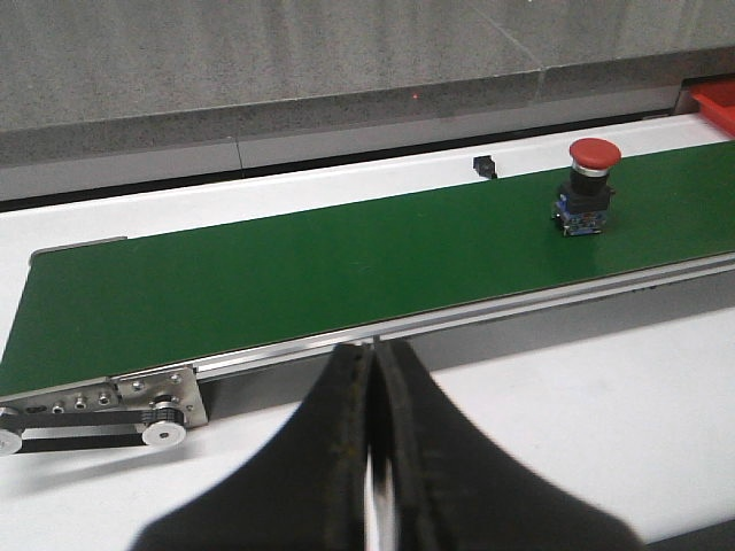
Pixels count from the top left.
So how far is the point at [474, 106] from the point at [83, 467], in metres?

Approx. 0.543 m

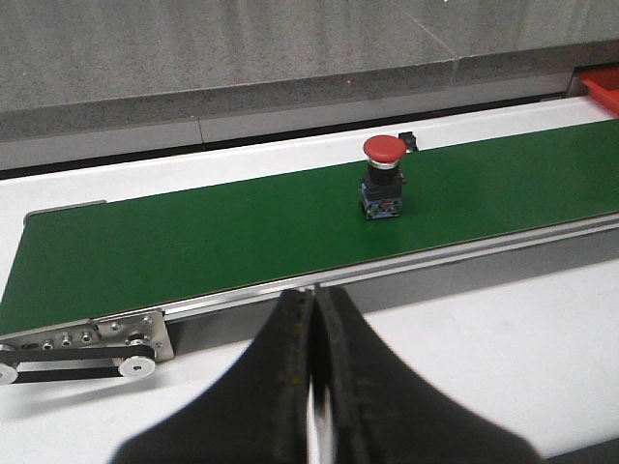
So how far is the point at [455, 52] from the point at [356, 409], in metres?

Approx. 0.698 m

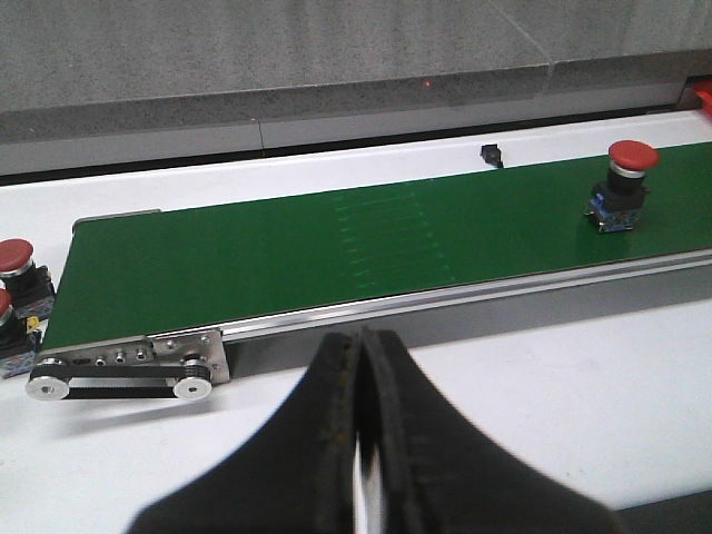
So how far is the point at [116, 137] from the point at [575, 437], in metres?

Approx. 0.583 m

